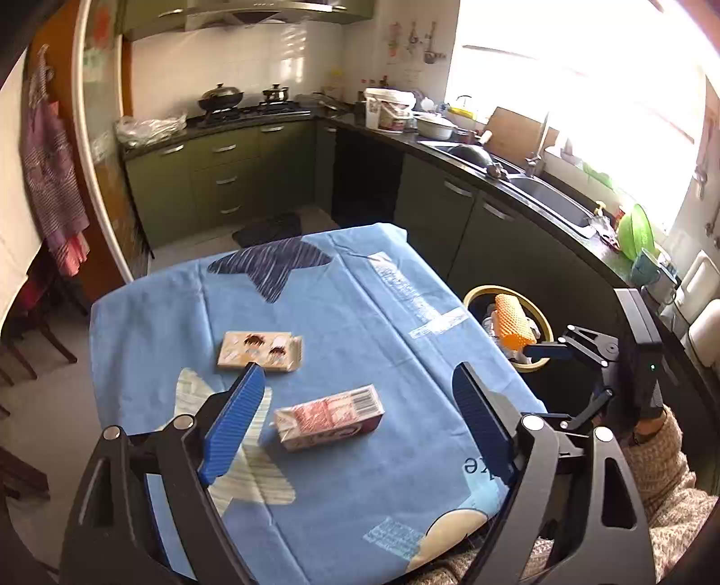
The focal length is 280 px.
depth to the yellow-rimmed bin = 532 mm
real distance the point at [304, 285] to the point at [504, 124] = 1357 mm
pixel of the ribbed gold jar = not in this picture
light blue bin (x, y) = not in this picture
distance camera to the table located at [351, 518] = 225 mm
nearest pick (the point at [492, 243], the point at [392, 153]) = the point at [492, 243]
sink counter pixel = [518, 176]
